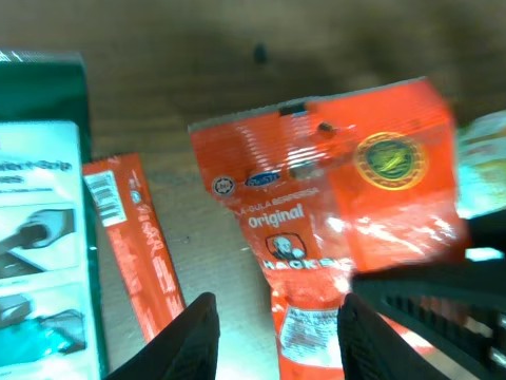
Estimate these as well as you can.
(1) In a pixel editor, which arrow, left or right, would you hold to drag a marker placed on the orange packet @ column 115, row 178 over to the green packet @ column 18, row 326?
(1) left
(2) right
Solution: (1) left
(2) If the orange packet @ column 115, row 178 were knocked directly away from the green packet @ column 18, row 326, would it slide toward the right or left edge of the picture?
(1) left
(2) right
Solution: (2) right
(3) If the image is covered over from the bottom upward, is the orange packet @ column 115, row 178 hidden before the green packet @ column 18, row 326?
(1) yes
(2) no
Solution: (2) no
